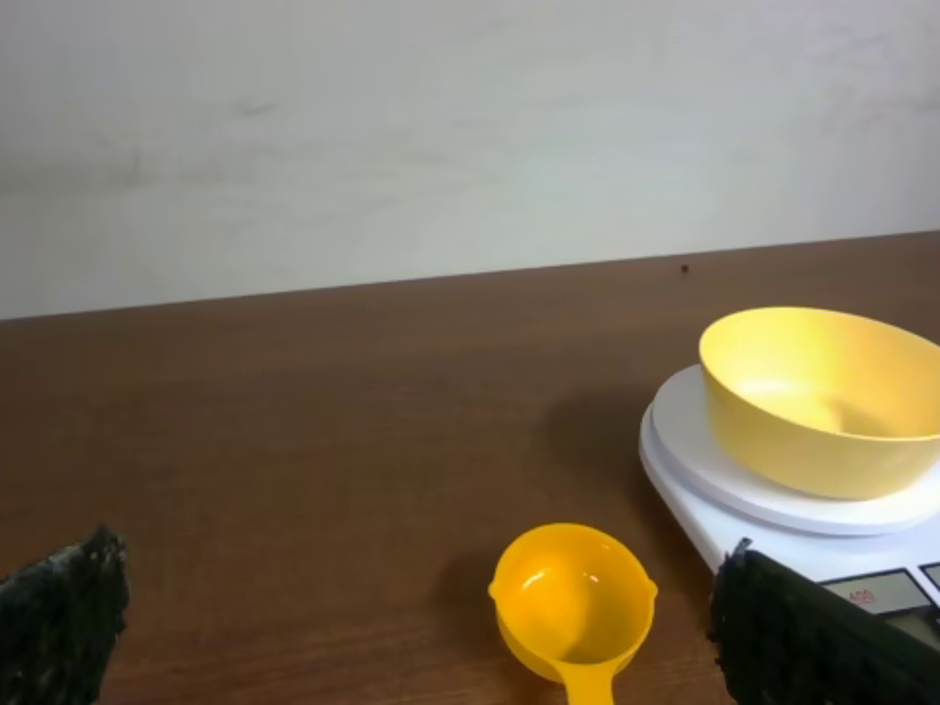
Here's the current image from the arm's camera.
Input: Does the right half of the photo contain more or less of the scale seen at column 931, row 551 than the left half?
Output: More.
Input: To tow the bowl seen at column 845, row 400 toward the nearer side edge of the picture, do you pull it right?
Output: Yes.
